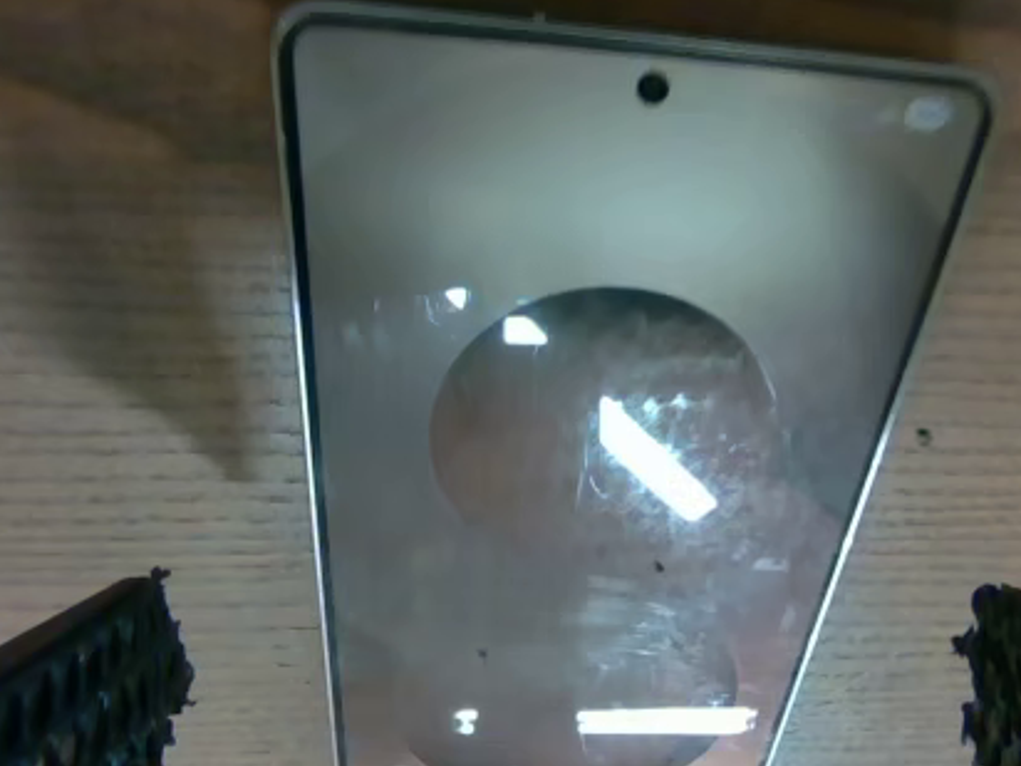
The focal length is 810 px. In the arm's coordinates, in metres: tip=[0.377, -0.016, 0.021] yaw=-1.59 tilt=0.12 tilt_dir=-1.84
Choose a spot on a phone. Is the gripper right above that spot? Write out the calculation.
Phone: pixel (623, 219)
Going straight down, the gripper lands at: (565, 496)
Error right in the image ≈ 0.006 m
Error up in the image ≈ 0.042 m
Image right, in the arm's axes = (cos(yaw), sin(yaw)) = (cos(-1.59), sin(-1.59)) = (-0.019, -1.000)
Image up, in the arm's axes = (-sin(yaw), cos(yaw)) = (1.000, -0.019)
Move = error right * image right + error up * image up = 0.006 * (-0.019, -1.000) + 0.042 * (1.000, -0.019) = (0.042, -0.007) m
New position = tip + move = (0.377, -0.016) + (0.042, -0.007) = (0.419, -0.023) m
Distance to move = sqrt(0.042^2 + (-0.007)^2) = 0.043 m
Lined up (within 0.02 m)? 0.043 >= 0.02, so no
